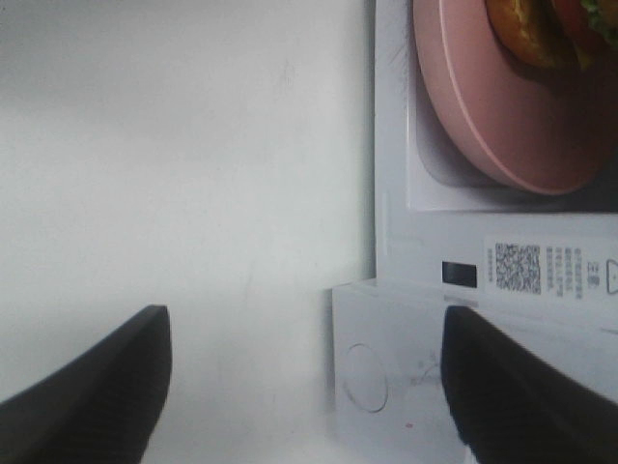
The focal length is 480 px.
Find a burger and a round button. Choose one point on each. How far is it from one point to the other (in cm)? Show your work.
Burger: pixel (547, 33), depth: about 29.3 cm
Round button: pixel (365, 384), depth: about 26.6 cm
Difference across the image: about 23.1 cm
Depth difference = 29.3 - 26.6 = 2.7 cm
Straight-line distance = sqrt(difference across the image^2 + depth difference^2) = sqrt(23.1^2 + 2.7^2) = 23.3 cm
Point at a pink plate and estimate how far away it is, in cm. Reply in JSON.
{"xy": [535, 128], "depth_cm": 30.7}
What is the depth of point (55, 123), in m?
0.220
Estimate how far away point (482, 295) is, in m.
0.217
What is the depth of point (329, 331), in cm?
30.6
